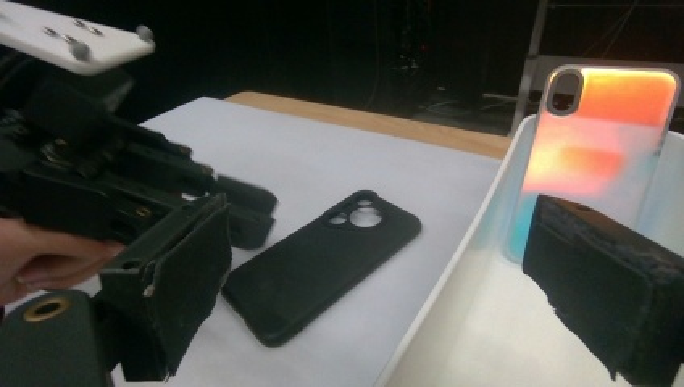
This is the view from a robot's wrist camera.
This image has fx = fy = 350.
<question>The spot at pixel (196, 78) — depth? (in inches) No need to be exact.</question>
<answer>Approx. 53 in</answer>
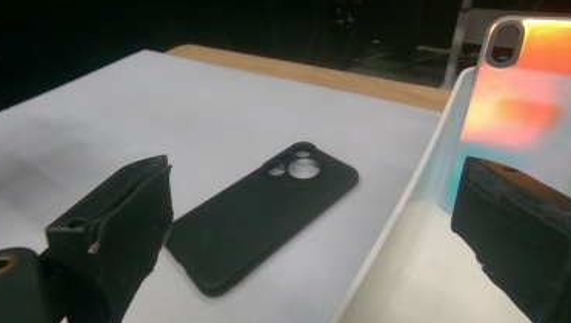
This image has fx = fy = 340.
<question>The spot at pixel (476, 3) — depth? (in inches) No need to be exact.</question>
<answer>Approx. 60 in</answer>
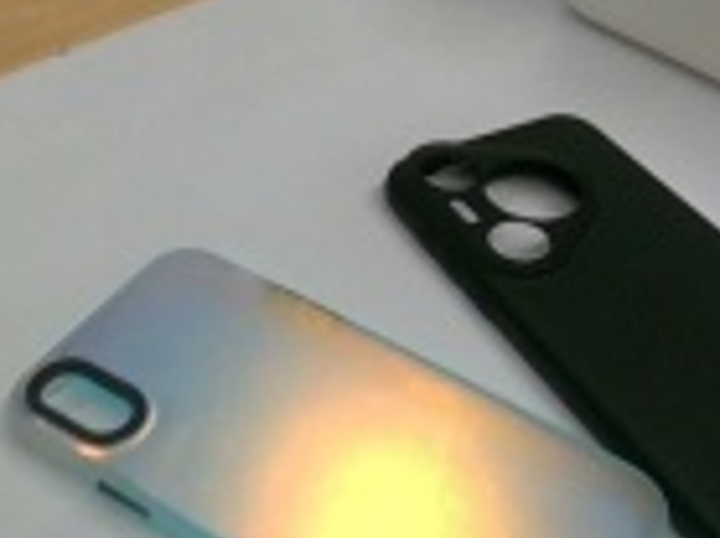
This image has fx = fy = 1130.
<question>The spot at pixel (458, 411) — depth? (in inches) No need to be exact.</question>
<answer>Approx. 11 in</answer>
